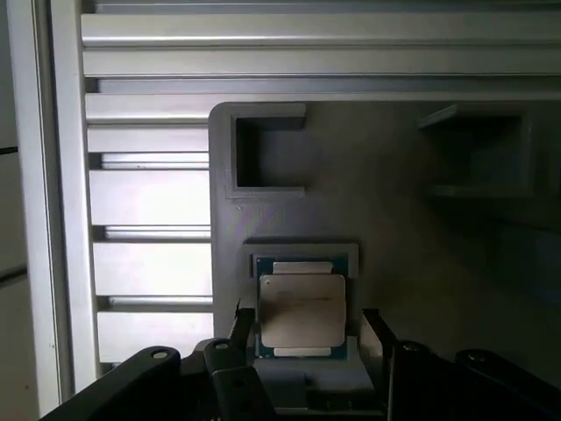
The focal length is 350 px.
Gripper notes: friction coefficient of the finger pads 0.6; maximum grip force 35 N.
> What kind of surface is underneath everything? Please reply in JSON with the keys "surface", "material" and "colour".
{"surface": "slatted table or frame", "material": "metal", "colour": "silver"}
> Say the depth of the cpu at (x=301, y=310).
17.0 cm
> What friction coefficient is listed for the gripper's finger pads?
The finger pads are listed with a friction coefficient of 0.6.
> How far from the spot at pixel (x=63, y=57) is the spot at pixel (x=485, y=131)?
21.5 cm
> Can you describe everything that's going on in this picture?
A dark grey fixture with raised, pocket-like holders rests on a slatted silvery metal surface. A square chip with a metal lid sits in one of the holders, and the black fingers of a gripper reach in from the bottom edge. The left side is brightly lit while the right side falls into shadow.
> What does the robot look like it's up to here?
It seems to be picking up or placing a square computer chip at a slot in a fixture.
